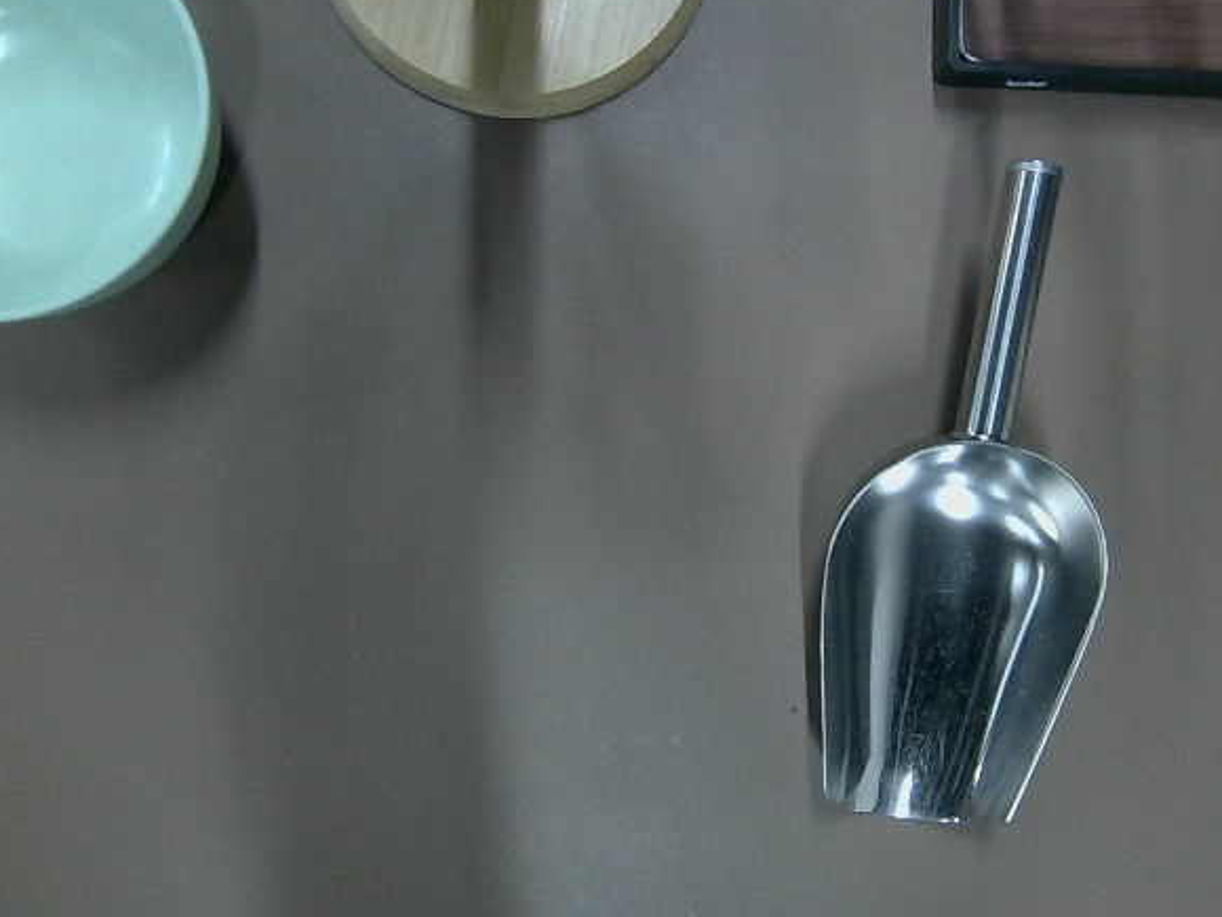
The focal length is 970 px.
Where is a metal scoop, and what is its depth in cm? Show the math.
Location: (966, 578)
Edges: (893, 464), (1105, 548)
Size in the image = √((1105 - 893)² + (548 - 464)²) = 228 px
True size ≈ 7.8 cm
Distance = focal length · true size / size in the image = 970 · 7.8 / 228 = 33.2 cm
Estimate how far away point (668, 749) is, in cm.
36.0
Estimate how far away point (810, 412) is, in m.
0.369
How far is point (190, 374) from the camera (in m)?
0.353
